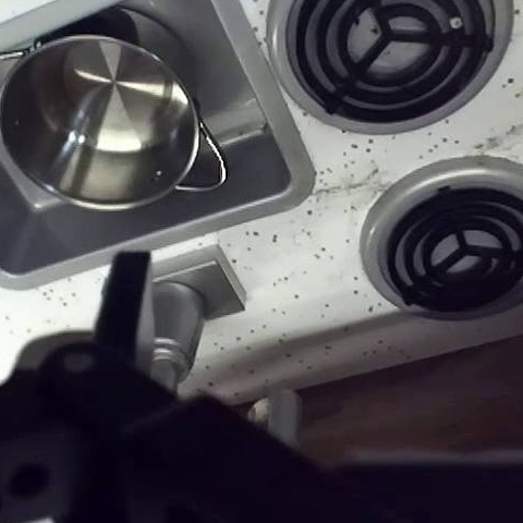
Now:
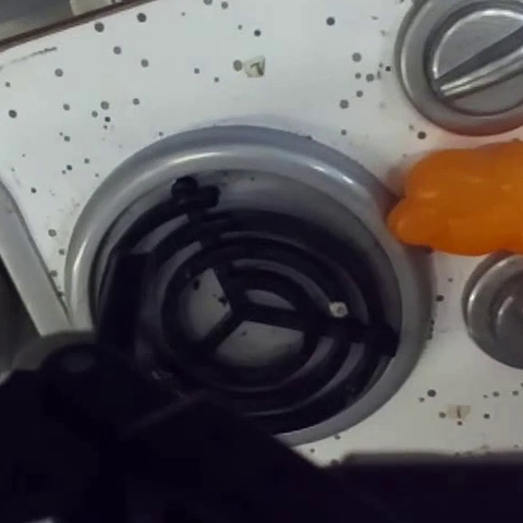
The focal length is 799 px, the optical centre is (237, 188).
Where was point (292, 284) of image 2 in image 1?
[423, 10]
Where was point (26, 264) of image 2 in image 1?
[238, 24]
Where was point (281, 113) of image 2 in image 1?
out of view
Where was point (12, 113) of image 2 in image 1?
out of view
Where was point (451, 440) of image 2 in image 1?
out of view
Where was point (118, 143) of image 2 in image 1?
out of view
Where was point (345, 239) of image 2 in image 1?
out of view
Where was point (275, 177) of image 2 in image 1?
out of view
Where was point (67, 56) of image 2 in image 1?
out of view
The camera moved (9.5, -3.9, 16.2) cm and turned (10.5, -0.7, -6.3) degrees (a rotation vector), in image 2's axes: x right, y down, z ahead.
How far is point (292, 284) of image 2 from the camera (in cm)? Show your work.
In image 1: (423, 10)
Lens distortion: small
With the camera's turn undone = (423, 10) rotated by (-10.5, 0.7, 6.3) degrees = (439, 180)
Parallax in x = 439 - 292 = 147 px
Pixels from centre = 439 - 237 = 202 px
Depth = (focal length * move right - pixels from centre * move ahead) / parallax = (799 * 9.5 - 202 * 16.2) / 147 = (7590.5 - 3272.4) / 147 = 4318.1 / 147 = 29.4 cm
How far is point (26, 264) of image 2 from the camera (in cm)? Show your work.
In image 1: (238, 24)
Lens distortion: small
With the camera's turn undone = (238, 24) rotated by (-10.5, 0.7, 6.3) degrees = (257, 174)
Parallax in x = 257 - 26 = 231 px
Pixels from centre = 257 - 237 = 20 px
Depth = (focal length * move right - pixels from centre * move ahead) / parallax = (799 * 9.5 - 20 * 16.2) / 231 = (7590.5 - 324) / 231 = 7266.5 / 231 = 31.5 cm
